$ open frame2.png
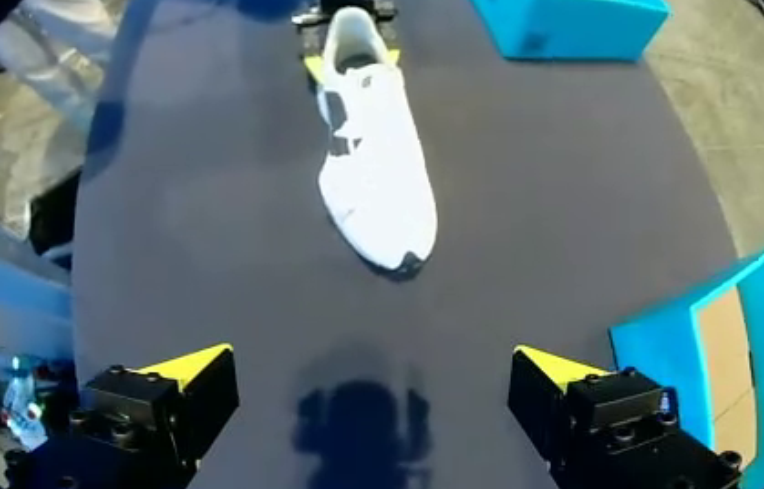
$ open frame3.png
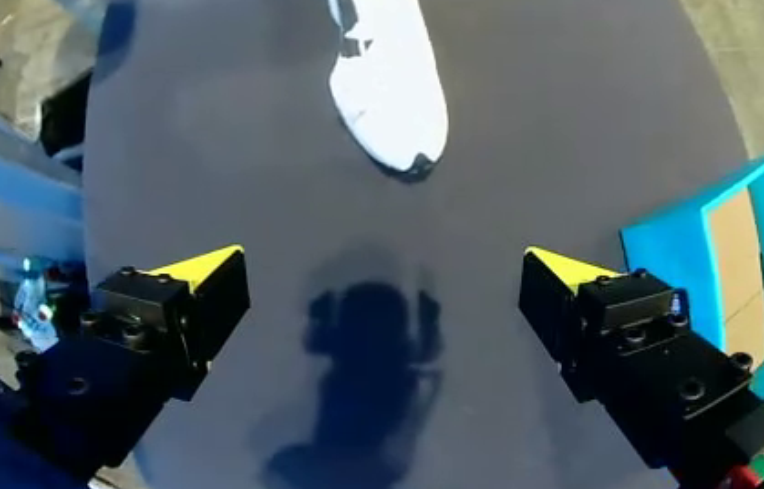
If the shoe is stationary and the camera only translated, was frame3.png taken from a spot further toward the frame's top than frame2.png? no
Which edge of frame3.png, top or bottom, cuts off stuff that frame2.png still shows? top
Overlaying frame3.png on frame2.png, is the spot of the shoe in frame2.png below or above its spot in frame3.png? below
